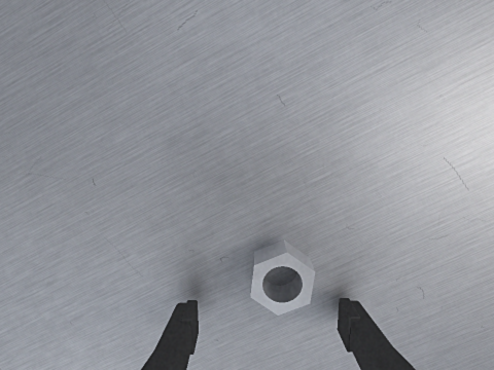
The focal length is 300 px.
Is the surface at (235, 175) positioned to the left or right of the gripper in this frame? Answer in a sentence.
The surface at (235, 175) is positioned to the gripper's left.

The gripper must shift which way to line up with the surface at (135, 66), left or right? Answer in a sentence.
In this image, the surface at (135, 66) sits on the gripper's left.

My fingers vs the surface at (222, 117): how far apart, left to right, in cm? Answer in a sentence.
The lateral offset of the surface at (222, 117) from the gripper fingertips is 2.0 cm left.

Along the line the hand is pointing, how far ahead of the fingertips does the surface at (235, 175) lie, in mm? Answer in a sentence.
Only counting the approach direction, the surface at (235, 175) is forward of the fingertip plane by 7 mm.

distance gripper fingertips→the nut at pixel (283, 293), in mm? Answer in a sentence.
The nut at pixel (283, 293) sits 13 mm from the gripper's fingertips.

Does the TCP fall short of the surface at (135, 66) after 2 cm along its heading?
No.

